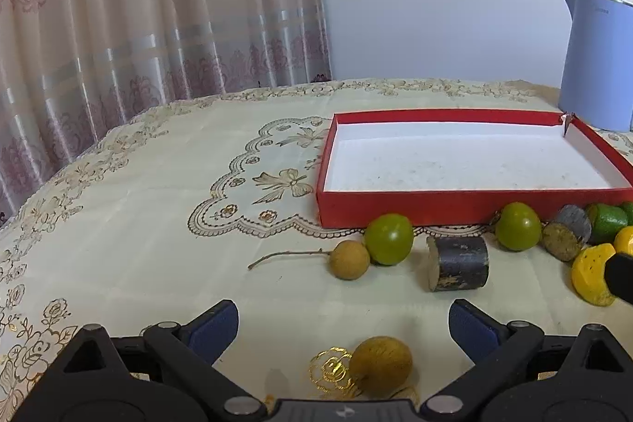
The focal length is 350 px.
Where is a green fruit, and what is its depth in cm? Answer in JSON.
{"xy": [389, 235], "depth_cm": 22.6}
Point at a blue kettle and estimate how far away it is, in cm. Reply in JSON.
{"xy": [602, 83], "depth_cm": 40.9}
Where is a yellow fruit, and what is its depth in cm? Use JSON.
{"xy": [382, 362], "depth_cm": 15.3}
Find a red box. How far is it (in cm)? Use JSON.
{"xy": [512, 147], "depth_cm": 37.2}
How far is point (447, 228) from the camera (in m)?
0.267
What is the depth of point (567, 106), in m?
0.485
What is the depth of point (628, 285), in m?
0.102
